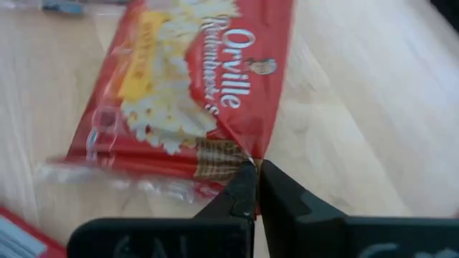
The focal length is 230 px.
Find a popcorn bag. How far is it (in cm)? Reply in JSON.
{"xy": [179, 117], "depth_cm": 11.3}
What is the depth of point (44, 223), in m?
0.11
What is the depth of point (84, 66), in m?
0.14
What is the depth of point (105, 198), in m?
0.12
